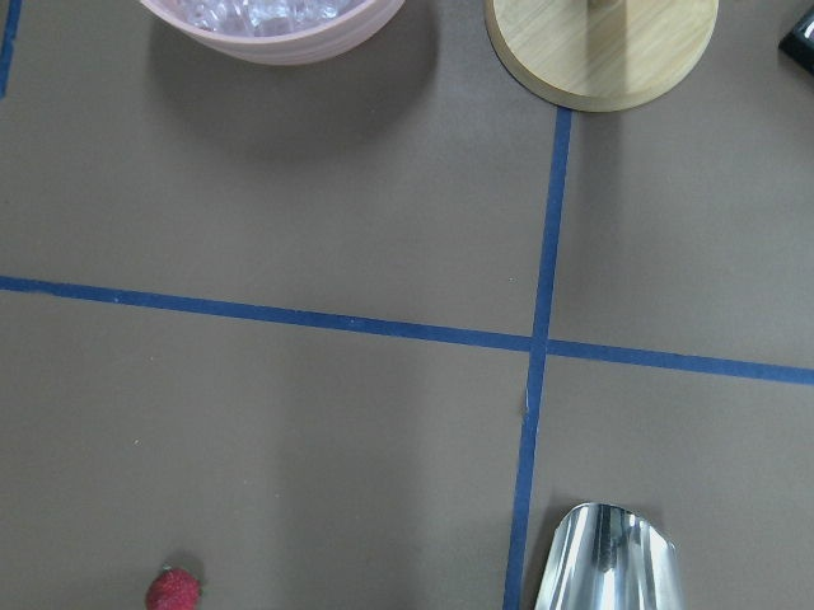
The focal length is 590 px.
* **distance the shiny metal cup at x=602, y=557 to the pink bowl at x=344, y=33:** 35.0 cm
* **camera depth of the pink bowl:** 33.8 cm
